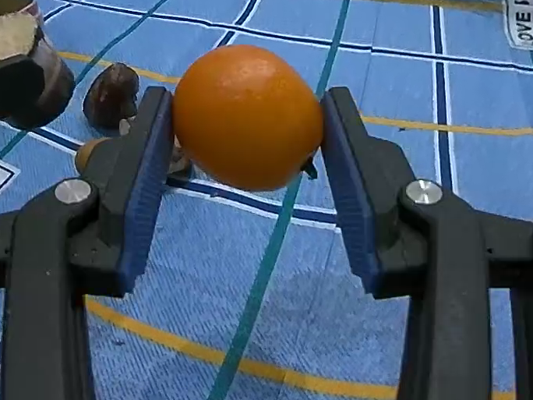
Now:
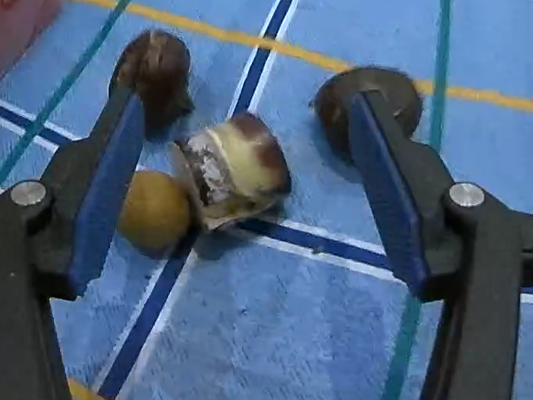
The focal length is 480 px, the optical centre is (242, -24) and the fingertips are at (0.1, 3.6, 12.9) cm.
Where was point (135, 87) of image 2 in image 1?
[101, 95]
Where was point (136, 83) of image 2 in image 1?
[102, 92]
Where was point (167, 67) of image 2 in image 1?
[122, 80]
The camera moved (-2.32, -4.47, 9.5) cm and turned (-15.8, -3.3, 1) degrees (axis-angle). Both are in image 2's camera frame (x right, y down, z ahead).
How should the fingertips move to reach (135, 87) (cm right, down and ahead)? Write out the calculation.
In image 1: (101, 95)
Lens distortion: small
Corrected for the turn = (101, 95) rotated by (15.8, 3.3, -1) degrees = (135, -38)
Shift in y = -38 - 87 = -125 px
Pixels from centre = -38 - (-24) = -14 px
Depth = (focal length * move down - pixels from centre * move ahead) / shift = (480 * (-4.47) - (-14) * 9.5) / (-125) = (-2145.6 - (-133)) / (-125) = -2012.6 / (-125) = 16.1 cm
Right of the camera: about -3.8 cm
Down from the camera: about 3.9 cm
From the fingertips = (right, down, depth) - fingertips = (-3.8, 3.9, 16.1) - (0.1, 3.6, 12.9) = (-3.9, 0.3, 3.2) cm
If I closed now, would that point be between the fingertips? no
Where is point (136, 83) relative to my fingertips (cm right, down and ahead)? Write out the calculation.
In image 1: (102, 92)
Lens distortion: small
Corrected for the turn = (102, 92) rotated by (15.8, 3.3, -1) degrees = (136, -41)
Shift in y = -41 - 83 = -124 px
Pixels from centre = -41 - (-24) = -17 px
Depth = (focal length * move down - pixels from centre * move ahead) / shift = (480 * (-4.47) - (-17) * 9.5) / (-124) = (-2145.6 - (-161.5)) / (-124) = -1984.1 / (-124) = 16.0 cm
Right of the camera: about -3.7 cm
Down from the camera: about 3.7 cm
From the fingertips = (right, down, depth) - fingertips = (-3.7, 3.7, 16.0) - (0.1, 3.6, 12.9) = (-3.8, 0.1, 3.1) cm
If I closed now, would that point be between the fingertips? no
